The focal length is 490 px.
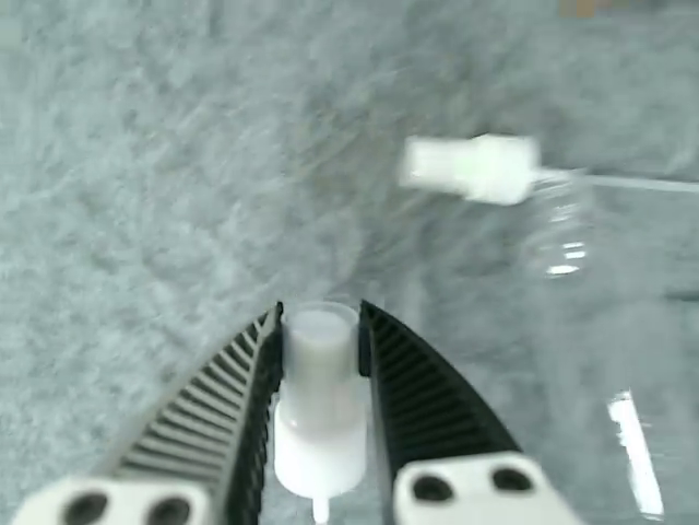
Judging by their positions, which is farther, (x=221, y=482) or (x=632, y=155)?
(x=632, y=155)

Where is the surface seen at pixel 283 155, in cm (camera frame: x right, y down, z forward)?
(-2.5, -4.3, 19.4)

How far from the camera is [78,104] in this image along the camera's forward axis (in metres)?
0.202

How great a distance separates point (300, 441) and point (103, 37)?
17.7 cm

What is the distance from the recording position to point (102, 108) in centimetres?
20.1

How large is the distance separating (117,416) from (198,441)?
5.44 inches

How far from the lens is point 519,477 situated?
7.7cm

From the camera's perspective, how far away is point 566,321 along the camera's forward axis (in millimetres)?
185

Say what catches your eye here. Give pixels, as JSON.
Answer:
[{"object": "clear bottle", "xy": [557, 225]}]

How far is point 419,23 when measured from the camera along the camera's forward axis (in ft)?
0.617

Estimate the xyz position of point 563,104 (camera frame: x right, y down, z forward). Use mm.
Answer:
(80, -60, 184)

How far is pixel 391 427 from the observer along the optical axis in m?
0.092

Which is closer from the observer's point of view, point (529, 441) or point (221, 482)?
point (221, 482)

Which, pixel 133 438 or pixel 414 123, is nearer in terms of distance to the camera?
pixel 133 438

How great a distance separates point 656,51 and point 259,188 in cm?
15.7

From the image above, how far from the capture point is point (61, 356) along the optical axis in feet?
0.673

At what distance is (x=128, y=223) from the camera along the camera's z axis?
20.1 cm
